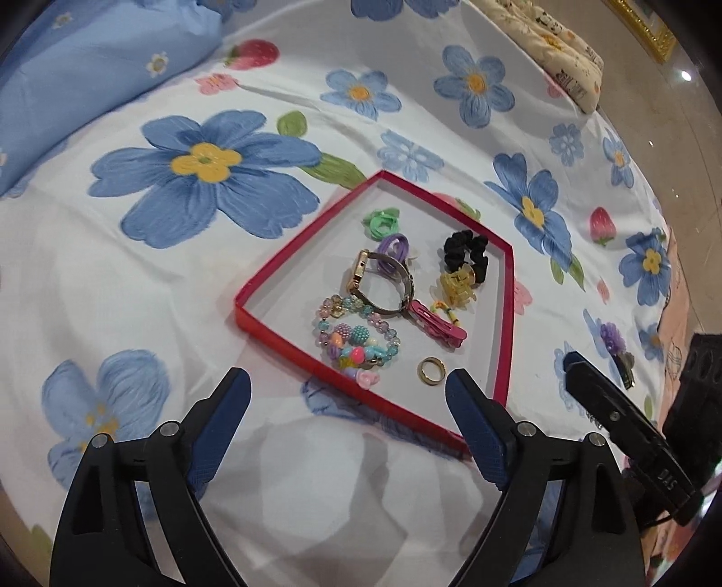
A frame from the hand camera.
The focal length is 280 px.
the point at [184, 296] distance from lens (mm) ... 176
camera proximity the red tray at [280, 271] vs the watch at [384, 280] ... red tray
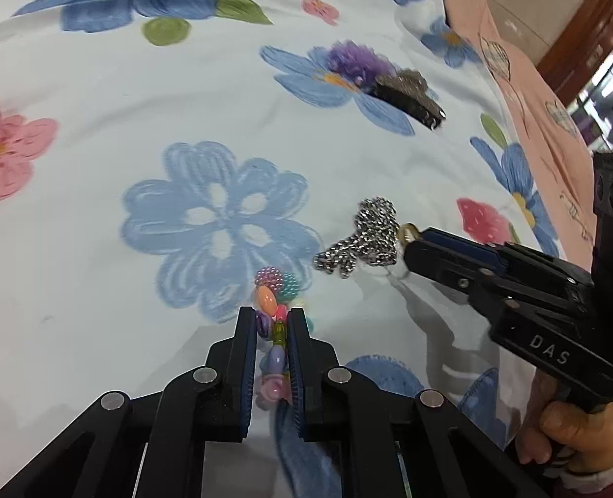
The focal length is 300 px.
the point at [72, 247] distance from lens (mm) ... 116
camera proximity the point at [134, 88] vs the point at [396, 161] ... point at [134, 88]
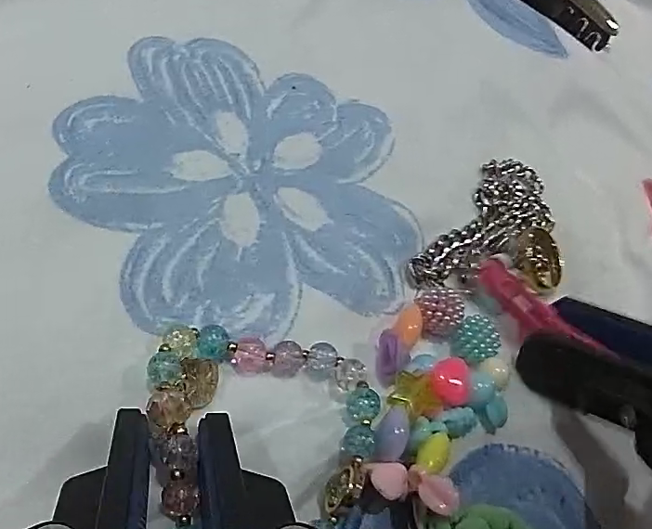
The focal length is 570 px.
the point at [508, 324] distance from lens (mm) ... 174
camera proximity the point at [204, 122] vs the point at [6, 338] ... point at [6, 338]
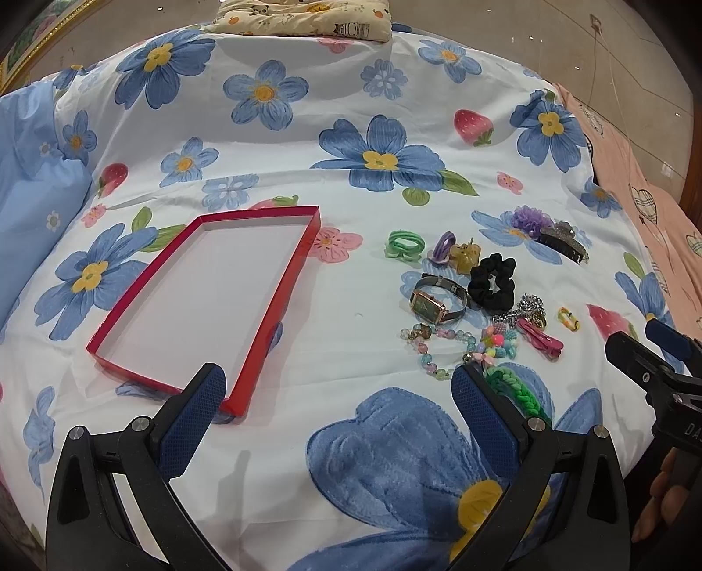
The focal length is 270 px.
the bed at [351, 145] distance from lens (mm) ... 537
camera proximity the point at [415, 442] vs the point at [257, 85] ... point at [415, 442]
